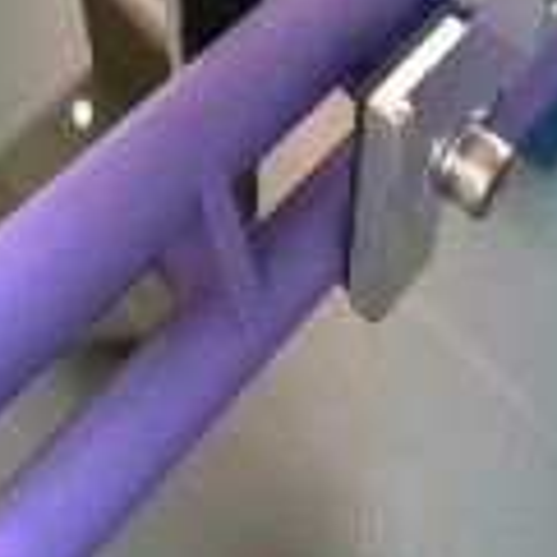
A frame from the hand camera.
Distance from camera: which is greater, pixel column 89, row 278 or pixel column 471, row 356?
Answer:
I'd go with pixel column 471, row 356.
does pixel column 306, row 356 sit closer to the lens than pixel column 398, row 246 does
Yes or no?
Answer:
no
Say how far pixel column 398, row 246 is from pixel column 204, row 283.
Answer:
They're about 3.3 cm apart.
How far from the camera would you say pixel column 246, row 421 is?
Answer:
31.6 cm, roughly.
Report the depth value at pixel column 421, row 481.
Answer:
30.6 cm.
